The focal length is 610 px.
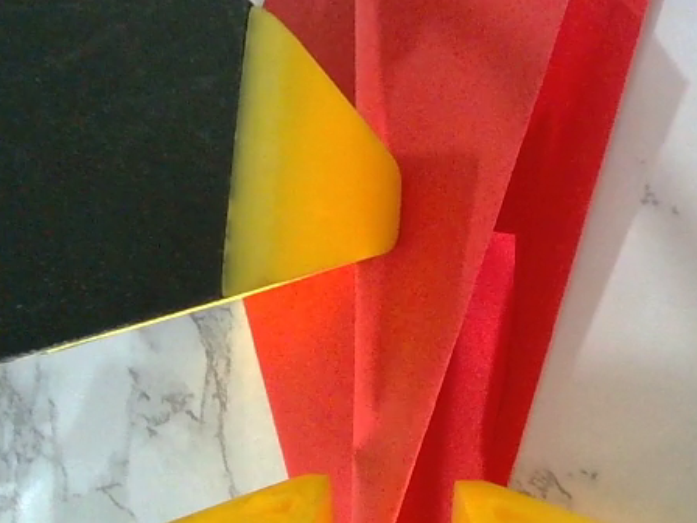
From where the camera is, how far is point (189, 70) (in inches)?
2.80

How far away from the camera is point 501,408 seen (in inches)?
3.78

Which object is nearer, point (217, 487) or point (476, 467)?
point (476, 467)

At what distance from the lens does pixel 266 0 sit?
0.156 meters

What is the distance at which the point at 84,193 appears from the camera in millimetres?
65

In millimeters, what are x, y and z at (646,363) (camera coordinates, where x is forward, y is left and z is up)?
(84, -43, -15)

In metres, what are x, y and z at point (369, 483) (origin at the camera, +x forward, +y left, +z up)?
(0.105, -0.004, -0.038)

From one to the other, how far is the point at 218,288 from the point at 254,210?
10 mm

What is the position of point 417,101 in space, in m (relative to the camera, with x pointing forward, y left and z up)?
(0.109, -0.012, 0.028)

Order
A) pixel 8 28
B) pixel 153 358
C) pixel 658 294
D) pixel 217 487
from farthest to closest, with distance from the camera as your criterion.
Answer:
1. pixel 153 358
2. pixel 217 487
3. pixel 658 294
4. pixel 8 28

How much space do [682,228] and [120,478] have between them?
141 mm

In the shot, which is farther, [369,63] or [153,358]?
[153,358]

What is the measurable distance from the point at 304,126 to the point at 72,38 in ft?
0.090

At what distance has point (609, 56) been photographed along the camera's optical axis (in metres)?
0.095

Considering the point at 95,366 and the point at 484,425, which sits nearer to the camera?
the point at 484,425

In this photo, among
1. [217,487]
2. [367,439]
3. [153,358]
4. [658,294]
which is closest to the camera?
[658,294]

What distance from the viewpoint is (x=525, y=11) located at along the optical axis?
9.9cm

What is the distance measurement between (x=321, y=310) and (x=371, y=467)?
0.033m

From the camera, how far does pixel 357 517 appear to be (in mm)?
106

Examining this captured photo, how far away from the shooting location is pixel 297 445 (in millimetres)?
122

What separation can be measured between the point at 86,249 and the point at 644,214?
0.075 m

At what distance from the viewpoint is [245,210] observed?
0.073m
